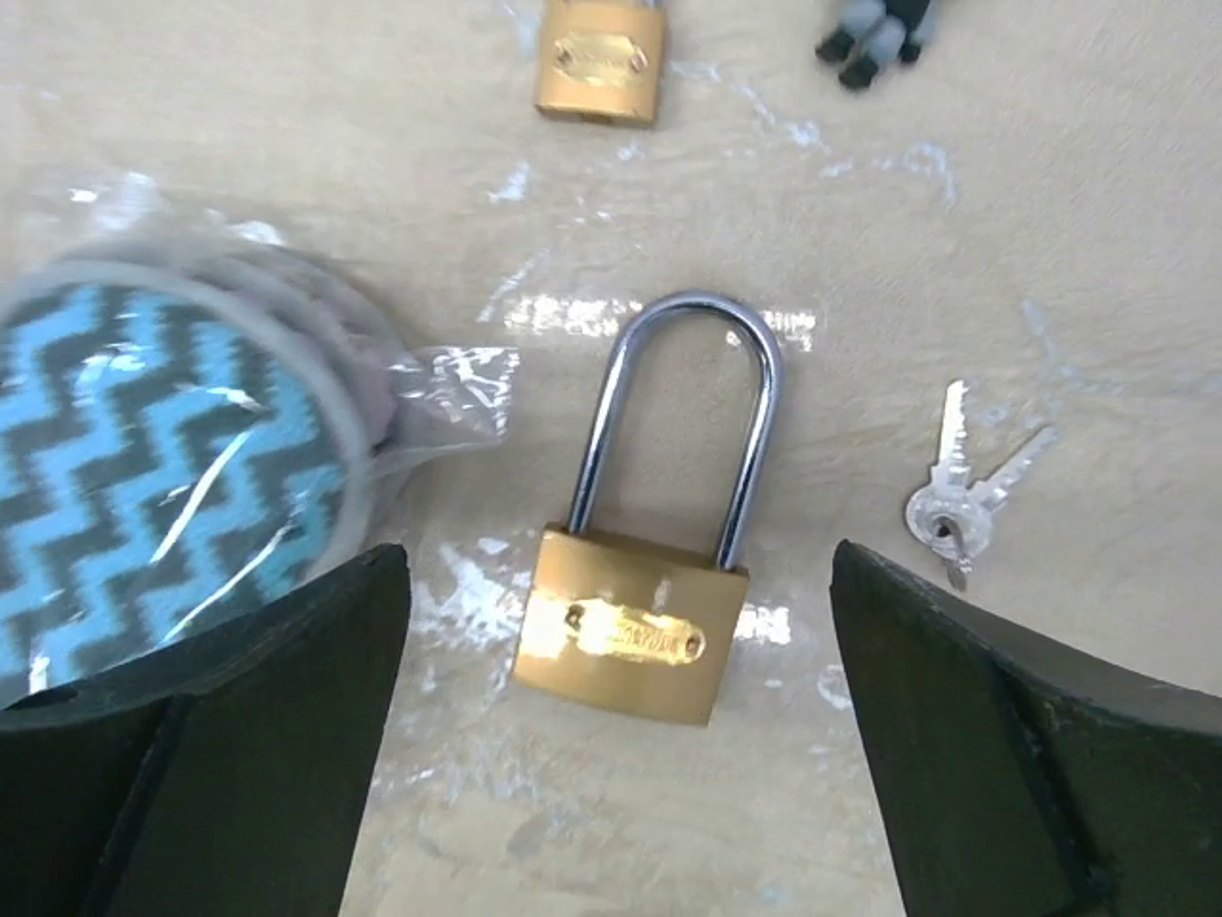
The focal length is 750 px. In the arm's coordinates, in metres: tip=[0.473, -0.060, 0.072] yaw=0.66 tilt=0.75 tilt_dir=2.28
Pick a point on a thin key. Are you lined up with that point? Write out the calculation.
Thin key: at (990, 491)
Where the gripper would land, going straight down: (631, 507)
Error right in the image ≈ 0.098 m
Error up in the image ≈ 0.005 m
Image right, in the arm's axes = (cos(yaw), sin(yaw)) = (cos(0.66), sin(0.66)) = (0.790, 0.613)
Image up, in the arm's axes = (-sin(yaw), cos(yaw)) = (-0.613, 0.790)
Move = error right × image right + error up × image up = 0.098 × (0.790, 0.613) + 0.005 × (-0.613, 0.790) = (0.074, 0.064) m
Target = tip + move = (0.473, -0.060) + (0.074, 0.064) = (0.547, 0.004) m
Length of the move = √(0.074² + 0.064²) = 0.098 m
Lined up (within 0.02 m)? 0.098 ≥ 0.02, so no
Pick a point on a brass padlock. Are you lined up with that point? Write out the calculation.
Brass padlock: at (631, 621)
Where the gripper would land, going straight down: (631, 507)
Error right in the image ≈ 0.001 m
Error up in the image ≈ -0.028 m
Image right, in the arm's axes = (cos(yaw), sin(yaw)) = (cos(0.66), sin(0.66)) = (0.790, 0.613)
Image up, in the arm's axes = (-sin(yaw), cos(yaw)) = (-0.613, 0.790)
Move = error right × image right + error up × image up = 0.001 × (0.790, 0.613) + (-0.028) × (-0.613, 0.790) = (0.018, -0.022) m
Target = tip + move = (0.473, -0.060) + (0.018, -0.022) = (0.491, -0.082) m
Length of the move = √(0.018² + (-0.022)²) = 0.028 m
Lined up (within 0.02 m)? 0.028 ≥ 0.02, so no
